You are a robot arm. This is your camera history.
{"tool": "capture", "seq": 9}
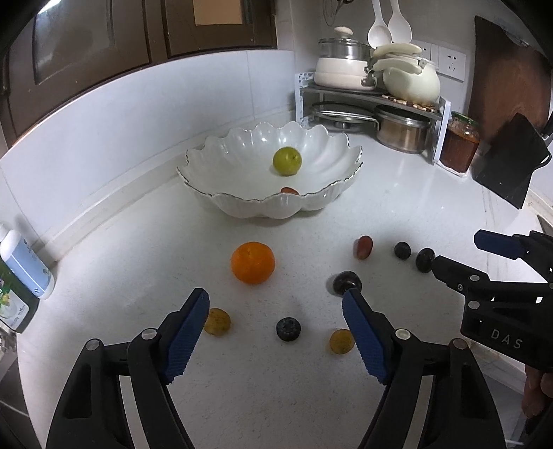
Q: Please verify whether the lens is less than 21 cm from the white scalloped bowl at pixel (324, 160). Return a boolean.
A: false
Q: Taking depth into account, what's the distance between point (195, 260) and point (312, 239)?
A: 14.6 cm
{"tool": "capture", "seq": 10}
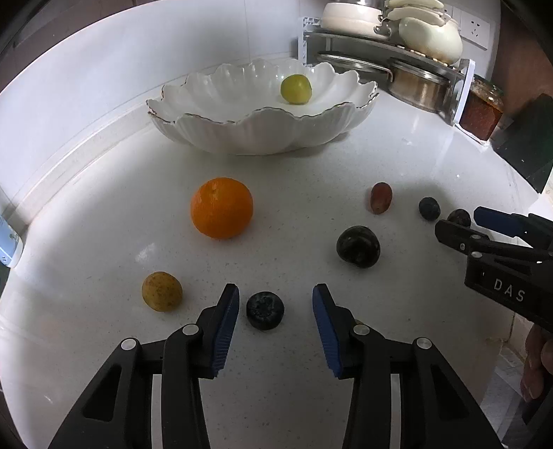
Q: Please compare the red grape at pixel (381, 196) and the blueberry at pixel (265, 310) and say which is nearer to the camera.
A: the blueberry
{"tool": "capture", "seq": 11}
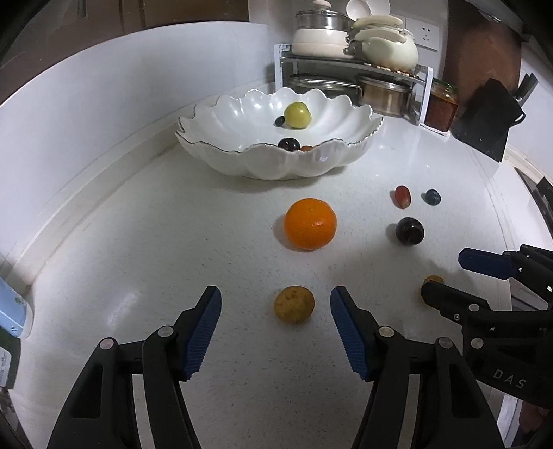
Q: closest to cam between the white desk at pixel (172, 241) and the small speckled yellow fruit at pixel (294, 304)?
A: the small speckled yellow fruit
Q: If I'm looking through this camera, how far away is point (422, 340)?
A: 12.0 cm
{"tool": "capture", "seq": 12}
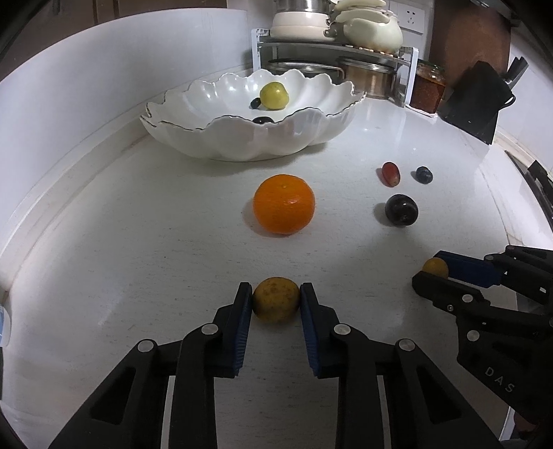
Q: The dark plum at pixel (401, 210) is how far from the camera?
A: 15.1 cm
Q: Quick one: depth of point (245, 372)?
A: 9.8 cm
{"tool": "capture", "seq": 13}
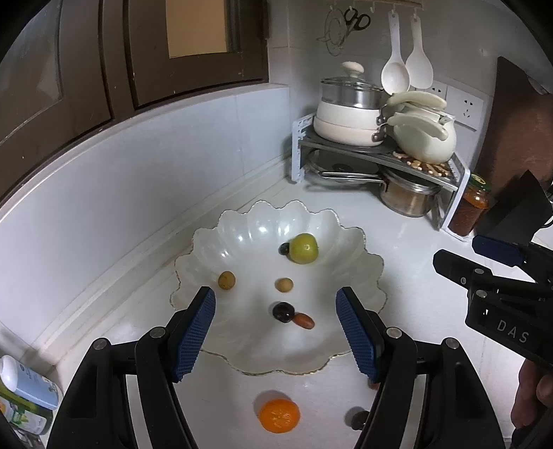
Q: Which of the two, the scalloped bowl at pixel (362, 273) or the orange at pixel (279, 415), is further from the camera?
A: the scalloped bowl
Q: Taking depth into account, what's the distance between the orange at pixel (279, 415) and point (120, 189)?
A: 35.5 cm
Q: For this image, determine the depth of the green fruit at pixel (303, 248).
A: 32.4 cm
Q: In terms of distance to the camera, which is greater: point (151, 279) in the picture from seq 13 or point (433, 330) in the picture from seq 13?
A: point (151, 279) in the picture from seq 13
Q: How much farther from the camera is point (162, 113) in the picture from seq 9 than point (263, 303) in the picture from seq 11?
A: 19.6 cm
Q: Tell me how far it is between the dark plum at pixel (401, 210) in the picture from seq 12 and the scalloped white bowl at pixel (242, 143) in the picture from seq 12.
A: 13.9 cm
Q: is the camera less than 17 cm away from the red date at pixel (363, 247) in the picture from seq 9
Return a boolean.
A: false
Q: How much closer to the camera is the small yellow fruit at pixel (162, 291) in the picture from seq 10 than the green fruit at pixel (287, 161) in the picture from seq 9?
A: 24.5 cm
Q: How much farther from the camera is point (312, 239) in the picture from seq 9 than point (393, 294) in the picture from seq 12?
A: 13.9 cm
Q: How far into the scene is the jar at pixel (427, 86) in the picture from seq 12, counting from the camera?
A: 35.1 cm
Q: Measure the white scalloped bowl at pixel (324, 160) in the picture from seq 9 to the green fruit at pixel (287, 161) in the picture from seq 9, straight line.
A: 7.3 cm
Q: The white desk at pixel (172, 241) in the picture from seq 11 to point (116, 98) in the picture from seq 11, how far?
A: 26.6 cm
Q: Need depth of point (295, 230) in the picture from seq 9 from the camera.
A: 27.8 cm
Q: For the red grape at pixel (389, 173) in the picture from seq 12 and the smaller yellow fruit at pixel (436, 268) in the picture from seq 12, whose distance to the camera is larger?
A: the red grape
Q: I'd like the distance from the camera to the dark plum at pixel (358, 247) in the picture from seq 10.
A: 12.5 cm
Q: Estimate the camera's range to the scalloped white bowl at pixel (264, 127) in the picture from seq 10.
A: 15.0 cm
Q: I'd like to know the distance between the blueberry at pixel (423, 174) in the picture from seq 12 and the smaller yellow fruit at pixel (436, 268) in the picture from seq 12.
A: 13.5 cm
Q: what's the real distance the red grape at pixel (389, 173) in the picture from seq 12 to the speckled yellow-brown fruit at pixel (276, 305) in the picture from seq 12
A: 17.6 cm
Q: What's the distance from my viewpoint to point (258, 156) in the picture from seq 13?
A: 48.7 cm
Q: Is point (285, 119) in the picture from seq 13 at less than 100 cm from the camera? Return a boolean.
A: true
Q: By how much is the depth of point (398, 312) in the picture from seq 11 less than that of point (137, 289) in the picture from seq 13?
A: 17.6 cm
